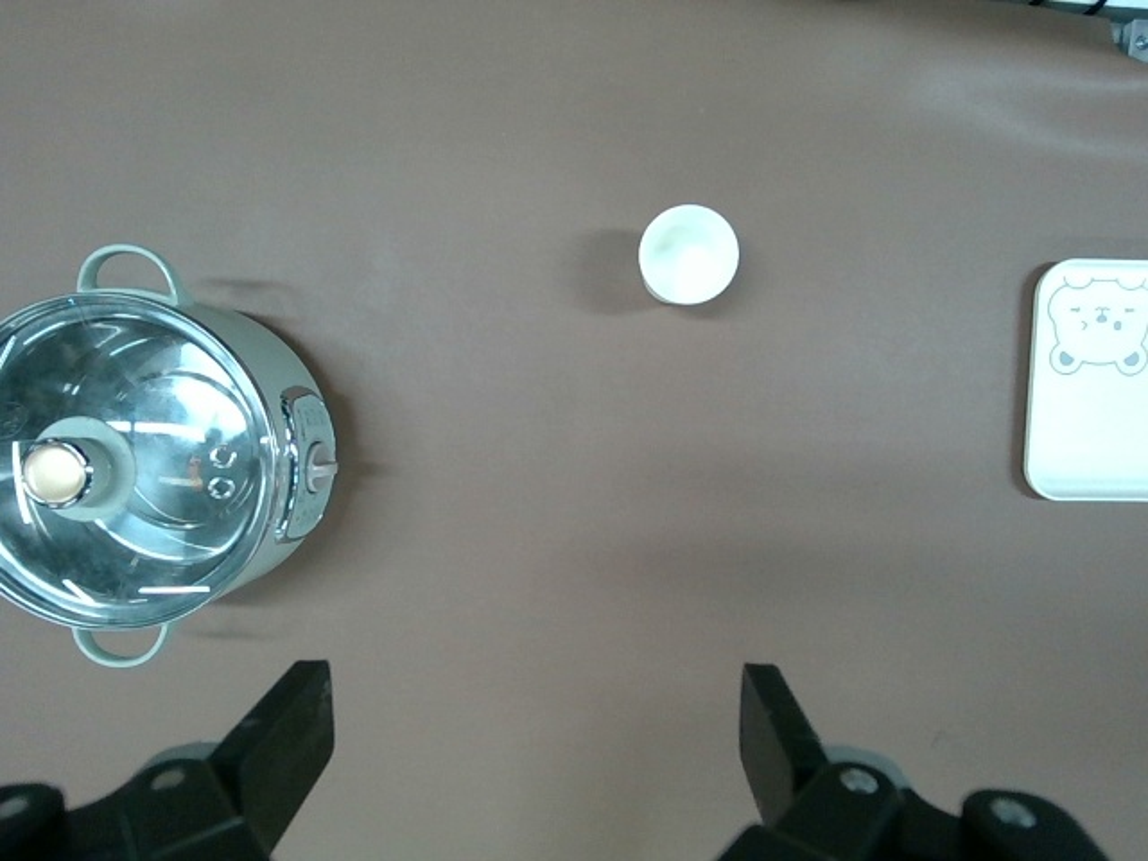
The white cup near column 687, row 252 lies at roughly 0.560 meters from the camera.
Seen from the camera, the pot near column 169, row 467 lies at a depth of 0.560 meters.
The white cup near column 687, row 252 measures 0.077 meters across.
